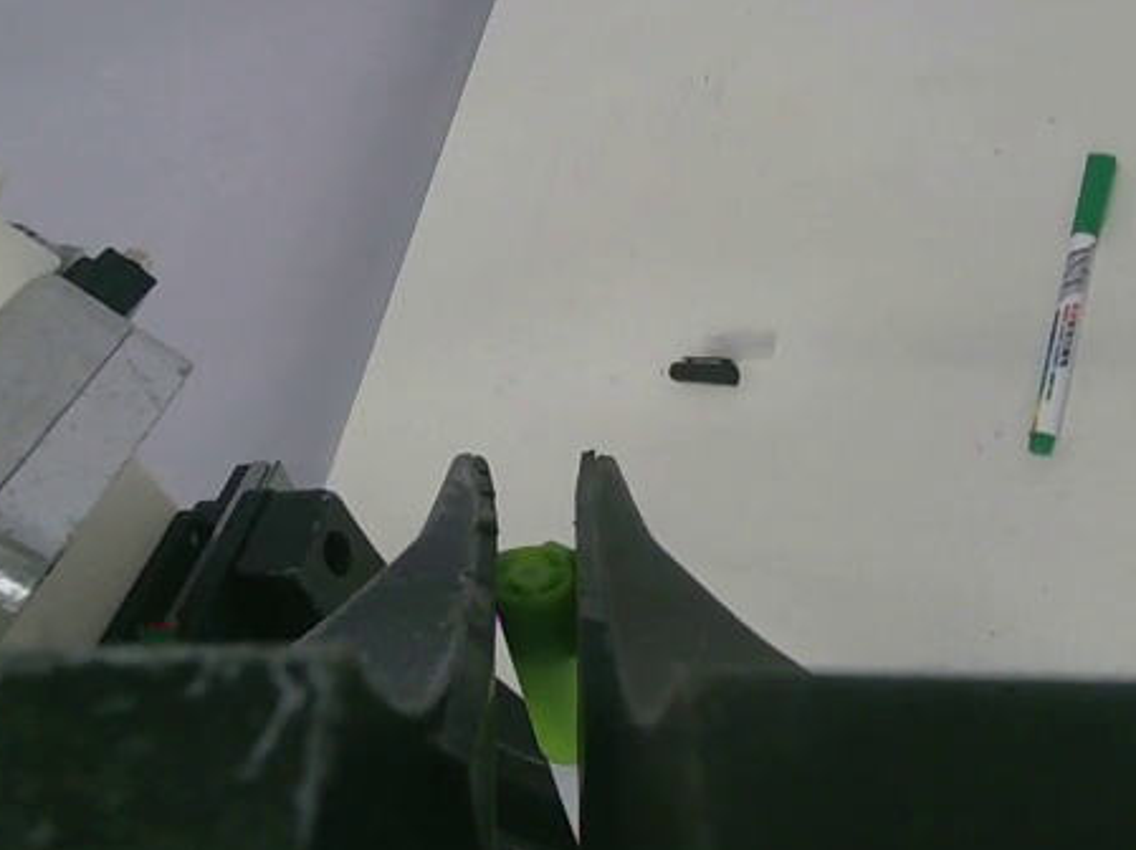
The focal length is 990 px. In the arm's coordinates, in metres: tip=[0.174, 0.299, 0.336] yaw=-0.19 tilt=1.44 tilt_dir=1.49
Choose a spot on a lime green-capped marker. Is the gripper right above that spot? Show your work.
Lime green-capped marker: at (1101, 168)
Where the gripper would land: (1108, 739)
Offset right in the image ≈ 0.060 m
Offset up in the image ≈ 0.234 m
Image right, in the arm's axes = (cos(yaw), sin(yaw)) = (cos(-0.19), sin(-0.19)) = (0.982, -0.189)
Image up, in the arm's axes = (-sin(yaw), cos(yaw)) = (0.189, 0.982)
Move = offset right × image right + offset up × image up = 0.060 × (0.982, -0.189) + 0.234 × (0.189, 0.982) = (0.103, 0.218) m
Goal = tip + move = (0.174, 0.299) + (0.103, 0.218) = (0.277, 0.517) m
Distance to move = √(0.103² + 0.218²) = 0.241 m
Lined up (within 0.02 m)? 0.241 ≥ 0.02, so no
